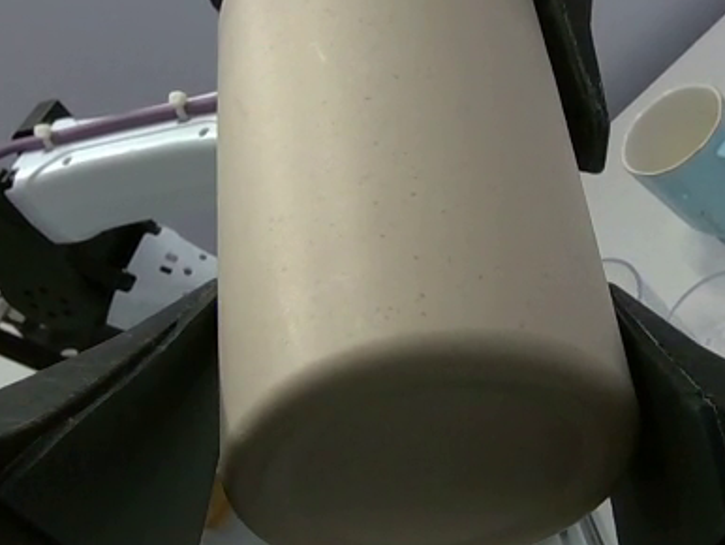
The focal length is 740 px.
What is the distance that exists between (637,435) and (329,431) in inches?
1.75

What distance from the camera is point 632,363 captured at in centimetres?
10.9

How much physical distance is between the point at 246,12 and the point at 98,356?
80mm

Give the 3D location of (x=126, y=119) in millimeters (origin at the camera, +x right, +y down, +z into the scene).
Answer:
(-131, -86, 421)

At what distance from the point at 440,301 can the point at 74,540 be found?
51 millimetres

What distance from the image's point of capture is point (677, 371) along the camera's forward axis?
93 mm

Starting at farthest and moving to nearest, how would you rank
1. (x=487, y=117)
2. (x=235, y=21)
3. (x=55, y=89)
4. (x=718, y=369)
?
(x=55, y=89)
(x=235, y=21)
(x=487, y=117)
(x=718, y=369)

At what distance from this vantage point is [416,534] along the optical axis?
0.402ft

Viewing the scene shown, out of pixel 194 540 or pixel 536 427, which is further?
pixel 194 540

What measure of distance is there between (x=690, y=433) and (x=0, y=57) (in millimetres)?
759

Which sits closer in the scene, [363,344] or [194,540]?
[363,344]

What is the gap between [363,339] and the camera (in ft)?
0.312

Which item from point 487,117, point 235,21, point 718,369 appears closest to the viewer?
point 718,369

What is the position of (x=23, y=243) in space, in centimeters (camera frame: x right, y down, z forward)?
(-19.8, -1.8, 45.5)

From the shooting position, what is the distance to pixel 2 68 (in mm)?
713

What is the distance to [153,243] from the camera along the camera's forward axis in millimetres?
518

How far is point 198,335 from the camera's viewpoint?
12.8 centimetres

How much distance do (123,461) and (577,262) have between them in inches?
2.70

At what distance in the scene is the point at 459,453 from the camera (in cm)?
10.8

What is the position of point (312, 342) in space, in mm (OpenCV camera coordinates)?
(-6, 9, 98)

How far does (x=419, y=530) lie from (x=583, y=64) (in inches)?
4.52

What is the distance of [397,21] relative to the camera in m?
0.130

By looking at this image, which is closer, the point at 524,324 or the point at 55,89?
the point at 524,324
